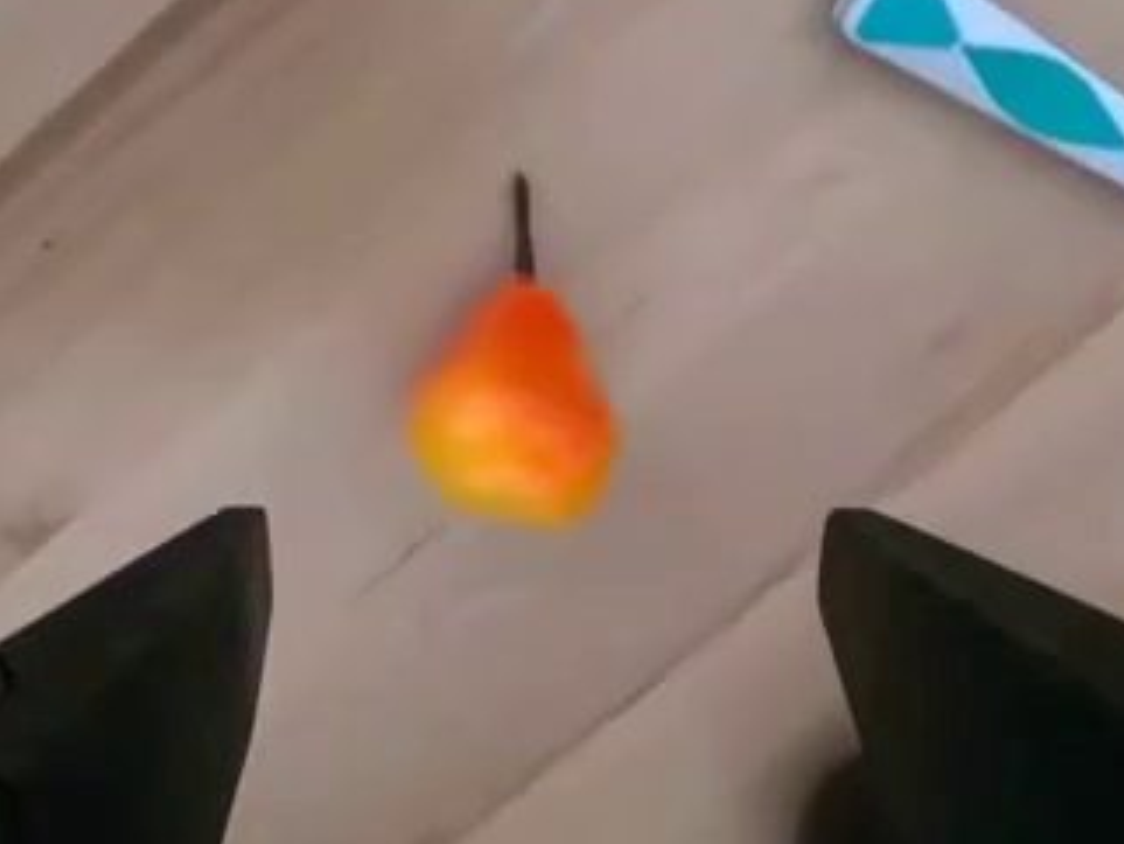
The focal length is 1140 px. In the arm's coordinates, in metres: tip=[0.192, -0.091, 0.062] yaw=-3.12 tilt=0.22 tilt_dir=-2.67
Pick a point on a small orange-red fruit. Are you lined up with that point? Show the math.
Small orange-red fruit: at (512, 418)
Spot straight below the gripper: (467, 440)
Error right in the image ≈ 0.006 m
Error up in the image ≈ 0.003 m
Image right, in the arm's axes = (cos(yaw), sin(yaw)) = (cos(-3.12), sin(-3.12)) = (-1.000, -0.022)
Image up, in the arm's axes = (-sin(yaw), cos(yaw)) = (0.022, -1.000)
Move = error right * image right + error up * image up = 0.006 * (-1.000, -0.022) + 0.003 * (0.022, -1.000) = (-0.006, -0.003) m
New position = tip + move = (0.192, -0.091) + (-0.006, -0.003) = (0.186, -0.094) m
Distance to move = sqrt((-0.006)^2 + (-0.003)^2) = 0.007 m
Lined up (within 0.02 m)? 0.007 < 0.02, so yes
